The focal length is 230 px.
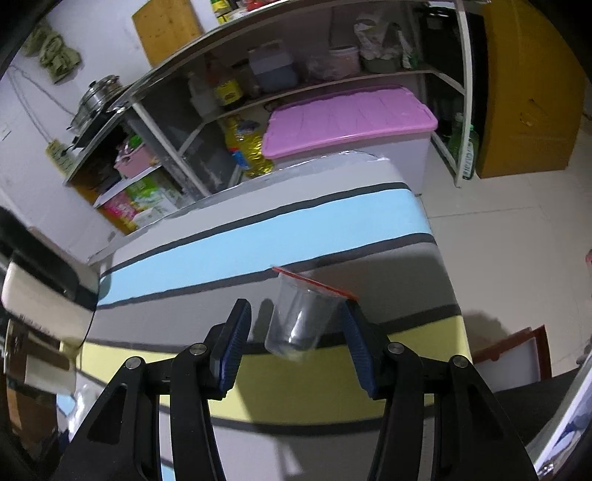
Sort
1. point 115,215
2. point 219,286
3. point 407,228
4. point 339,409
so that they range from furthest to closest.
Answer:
point 115,215
point 219,286
point 407,228
point 339,409

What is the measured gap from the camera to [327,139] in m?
0.581

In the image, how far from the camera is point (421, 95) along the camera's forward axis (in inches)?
29.75

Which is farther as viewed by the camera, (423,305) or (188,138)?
(188,138)

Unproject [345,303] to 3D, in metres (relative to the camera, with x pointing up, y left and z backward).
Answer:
(-0.028, -0.026, -0.111)

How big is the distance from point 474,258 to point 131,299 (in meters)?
0.840

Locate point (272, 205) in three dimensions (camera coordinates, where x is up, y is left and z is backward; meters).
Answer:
(0.037, 0.018, -0.194)

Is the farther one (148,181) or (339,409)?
(148,181)

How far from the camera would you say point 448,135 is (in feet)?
2.336

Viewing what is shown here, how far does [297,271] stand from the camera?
0.504ft

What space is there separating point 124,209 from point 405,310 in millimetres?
1363

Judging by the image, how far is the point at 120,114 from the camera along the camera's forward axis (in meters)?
0.499

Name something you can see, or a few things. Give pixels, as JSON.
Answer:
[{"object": "clear plastic cup", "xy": [302, 315]}]

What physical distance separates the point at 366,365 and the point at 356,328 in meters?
0.019

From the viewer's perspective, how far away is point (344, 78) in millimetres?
683

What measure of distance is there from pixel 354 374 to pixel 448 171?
3.227 feet

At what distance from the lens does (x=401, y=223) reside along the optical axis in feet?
0.482

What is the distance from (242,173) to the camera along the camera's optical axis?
3.803 ft
